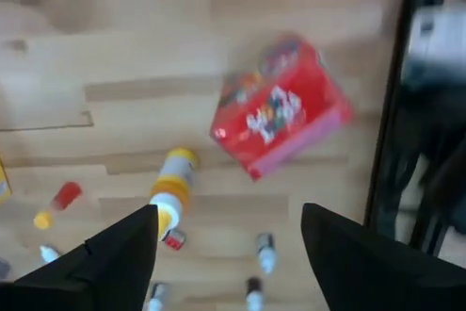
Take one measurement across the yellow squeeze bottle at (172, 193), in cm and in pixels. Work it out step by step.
True span ≈ 3.3 cm
Edge pixels: (153, 185), (188, 201)
Span in the image = √((188 - 153)² + (201 - 185)²) = 38 px
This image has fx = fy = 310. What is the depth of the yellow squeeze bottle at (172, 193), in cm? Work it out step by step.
Distance from the camera = focal length × true span / span in the image = 310 × 3.3 / 38 = 26.9 cm
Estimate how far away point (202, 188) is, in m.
0.339
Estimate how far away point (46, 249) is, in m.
0.393
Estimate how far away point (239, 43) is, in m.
0.264
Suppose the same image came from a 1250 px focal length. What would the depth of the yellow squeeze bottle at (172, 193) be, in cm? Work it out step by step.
Distance from the camera = focal length × true span / span in the image = 1250 × 3.3 / 38 = 108.6 cm
